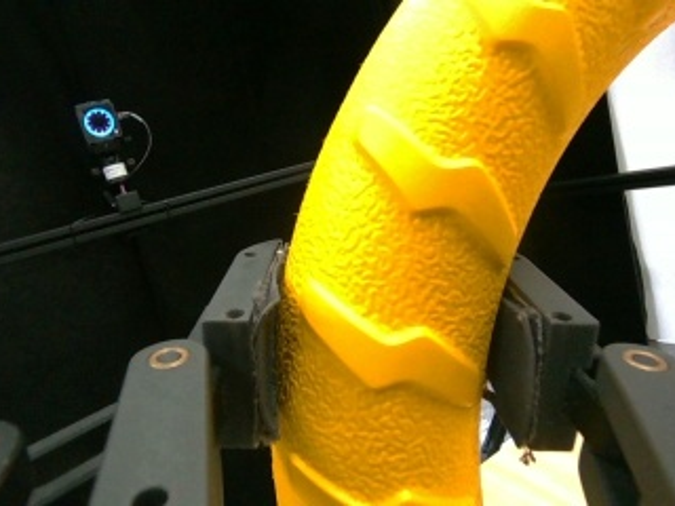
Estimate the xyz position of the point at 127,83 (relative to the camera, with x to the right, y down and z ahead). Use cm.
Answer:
(-45.8, -37.2, 99.8)

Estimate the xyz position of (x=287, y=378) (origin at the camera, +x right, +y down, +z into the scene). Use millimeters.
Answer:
(-9, 22, 82)

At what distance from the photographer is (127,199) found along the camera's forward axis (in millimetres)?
951

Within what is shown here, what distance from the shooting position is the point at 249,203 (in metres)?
1.17

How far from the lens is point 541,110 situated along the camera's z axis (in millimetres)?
70

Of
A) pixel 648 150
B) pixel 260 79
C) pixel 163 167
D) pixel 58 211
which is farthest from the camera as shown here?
pixel 648 150

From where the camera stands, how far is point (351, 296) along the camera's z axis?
0.243 ft

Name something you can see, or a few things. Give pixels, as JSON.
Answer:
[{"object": "yellow ring", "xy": [420, 241]}]

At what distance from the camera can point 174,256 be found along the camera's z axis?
3.606ft

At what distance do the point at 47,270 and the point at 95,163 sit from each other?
0.25 metres

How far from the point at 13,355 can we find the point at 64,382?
11.6 centimetres

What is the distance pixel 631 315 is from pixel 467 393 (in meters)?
1.85

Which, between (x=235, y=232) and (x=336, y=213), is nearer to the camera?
(x=336, y=213)

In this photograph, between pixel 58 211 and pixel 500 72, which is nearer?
pixel 500 72

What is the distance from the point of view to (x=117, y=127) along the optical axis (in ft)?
3.11

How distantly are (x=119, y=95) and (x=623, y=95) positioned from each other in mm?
1491

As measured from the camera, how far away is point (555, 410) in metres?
0.07

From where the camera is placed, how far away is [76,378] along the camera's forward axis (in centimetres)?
101.8
